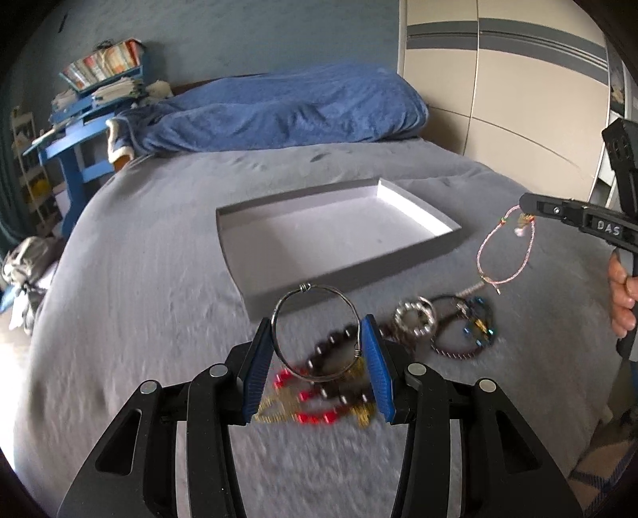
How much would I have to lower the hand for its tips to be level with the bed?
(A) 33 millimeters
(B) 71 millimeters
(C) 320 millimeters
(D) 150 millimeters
B
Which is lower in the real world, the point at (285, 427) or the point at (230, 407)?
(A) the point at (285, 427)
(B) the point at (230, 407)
A
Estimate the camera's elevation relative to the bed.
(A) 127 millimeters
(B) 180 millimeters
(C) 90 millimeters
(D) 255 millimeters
B
